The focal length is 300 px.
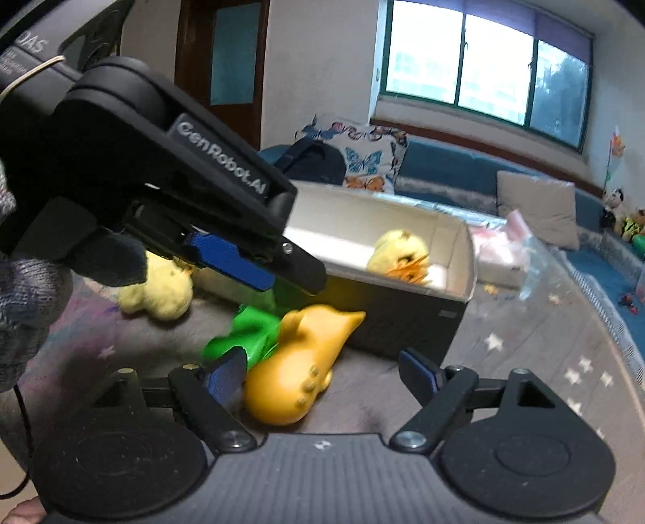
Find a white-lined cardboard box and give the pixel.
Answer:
(464,258)

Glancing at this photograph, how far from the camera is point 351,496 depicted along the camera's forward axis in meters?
0.042

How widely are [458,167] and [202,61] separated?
2.228 metres

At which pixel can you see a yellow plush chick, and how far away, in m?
(401,250), 0.281 m

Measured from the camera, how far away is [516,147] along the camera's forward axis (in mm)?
1941

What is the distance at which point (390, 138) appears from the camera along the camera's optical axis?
1543 mm

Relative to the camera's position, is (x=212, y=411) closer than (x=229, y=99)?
Yes

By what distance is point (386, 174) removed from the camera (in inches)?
61.72

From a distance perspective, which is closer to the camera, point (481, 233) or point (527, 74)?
point (481, 233)

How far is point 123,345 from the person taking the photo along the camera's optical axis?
212mm

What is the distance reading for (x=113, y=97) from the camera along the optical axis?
55mm

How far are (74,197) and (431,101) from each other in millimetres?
2684

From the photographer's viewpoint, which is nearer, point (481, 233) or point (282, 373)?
point (282, 373)

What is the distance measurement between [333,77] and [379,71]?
48.5 centimetres

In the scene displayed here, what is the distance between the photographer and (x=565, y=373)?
0.211 metres

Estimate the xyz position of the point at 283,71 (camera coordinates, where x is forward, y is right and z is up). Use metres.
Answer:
(1.710, -0.267, 1.456)

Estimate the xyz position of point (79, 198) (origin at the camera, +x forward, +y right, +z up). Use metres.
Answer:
(0.083, -0.092, 0.031)

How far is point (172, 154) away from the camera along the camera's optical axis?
71 millimetres

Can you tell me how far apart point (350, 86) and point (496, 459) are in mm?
2126

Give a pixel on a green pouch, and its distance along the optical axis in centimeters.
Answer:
(246,331), 21.4 centimeters

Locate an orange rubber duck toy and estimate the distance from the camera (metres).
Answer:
(298, 363), 0.165 metres
